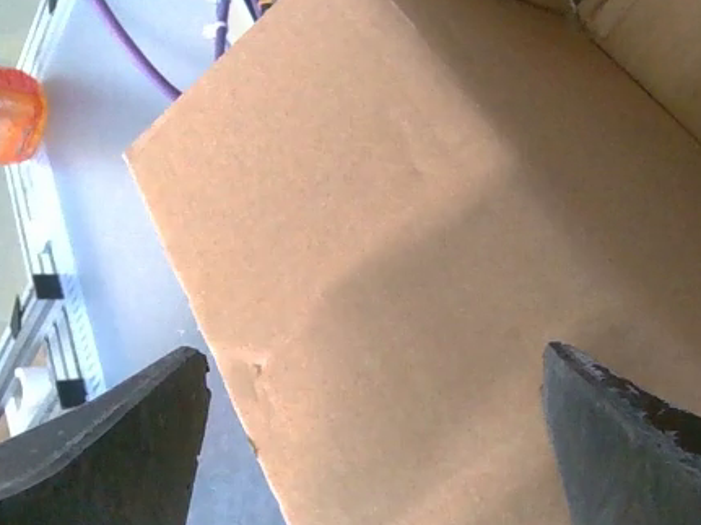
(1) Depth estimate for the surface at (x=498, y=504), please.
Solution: 0.155 m from the camera.
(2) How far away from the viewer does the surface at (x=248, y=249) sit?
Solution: Its depth is about 0.203 m.
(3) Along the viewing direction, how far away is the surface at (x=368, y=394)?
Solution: 0.175 m from the camera.
